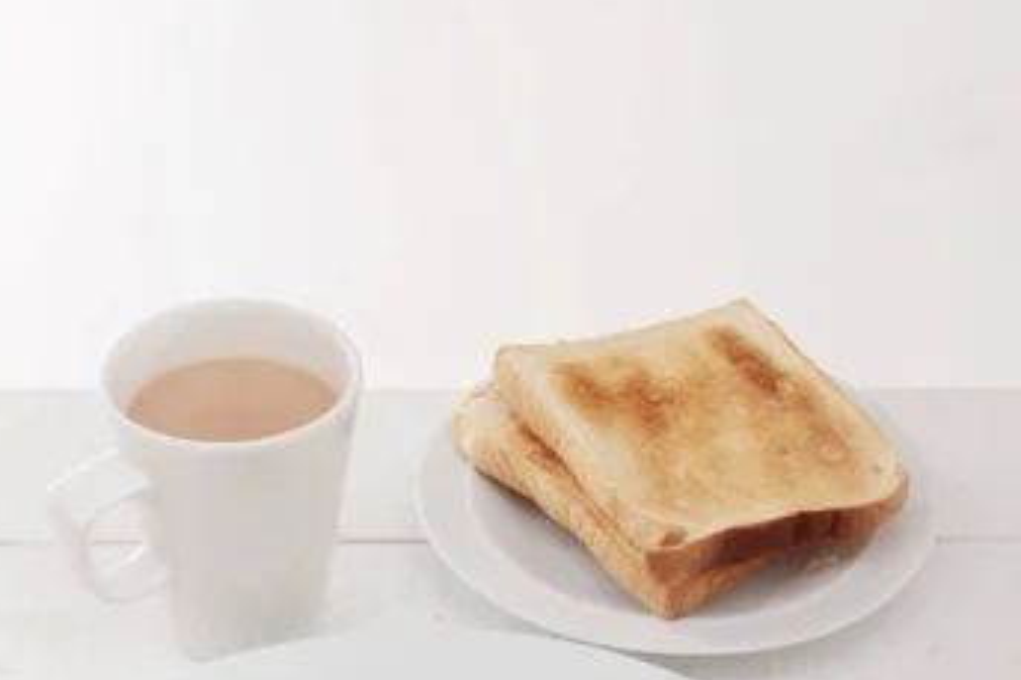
Prompt: how far away is the white mug at pixel (218, 488) from the slice of toast at pixel (707, 440)
A) 9.6 centimetres B) 4.6 centimetres C) 19.8 centimetres
Response: C

Prompt: I need the actual distance from the spot at (206, 625) to the spot at (966, 467), not the on-screen one.
A) 28.6 centimetres B) 50.5 centimetres
Response: A

Prompt: The spot at (179, 639) to the spot at (758, 559), how far?
A) 33.2 centimetres B) 19.3 centimetres C) 11.2 centimetres D) 6.5 centimetres
Response: B

Prompt: Depth of the spot at (206, 625) from the viewer?
A) 37.6 centimetres B) 99.1 centimetres C) 61.1 centimetres
Response: B

Prompt: Give the depth of the slice of toast at pixel (707, 440) relative to the camera.
A) 227.6 centimetres B) 155.3 centimetres C) 105.9 centimetres
Response: C

